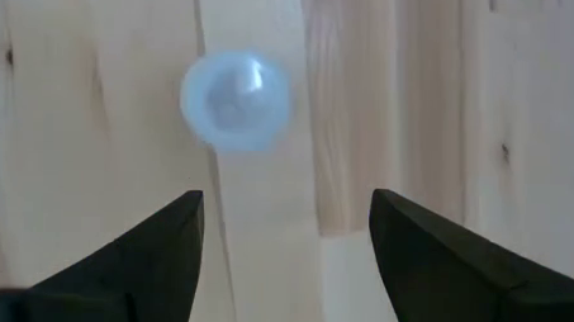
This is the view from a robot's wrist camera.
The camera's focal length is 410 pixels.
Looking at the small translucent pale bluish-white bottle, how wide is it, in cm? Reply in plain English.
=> Approximately 3.3 cm.
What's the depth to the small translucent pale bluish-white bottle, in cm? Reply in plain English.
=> Roughly 12.0 cm from the viewpoint.
